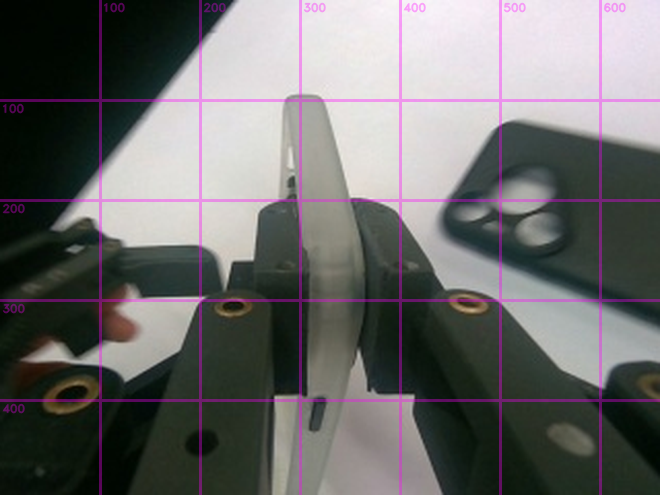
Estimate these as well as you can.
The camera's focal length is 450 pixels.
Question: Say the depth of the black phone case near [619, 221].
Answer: 0.213 m

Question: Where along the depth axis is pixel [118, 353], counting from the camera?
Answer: 0.331 m

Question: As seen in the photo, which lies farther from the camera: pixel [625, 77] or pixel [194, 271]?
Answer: Pixel [625, 77]

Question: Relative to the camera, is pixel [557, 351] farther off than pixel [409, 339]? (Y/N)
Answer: Y

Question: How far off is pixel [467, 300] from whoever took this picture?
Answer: 0.081 m

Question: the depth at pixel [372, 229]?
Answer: 0.098 m

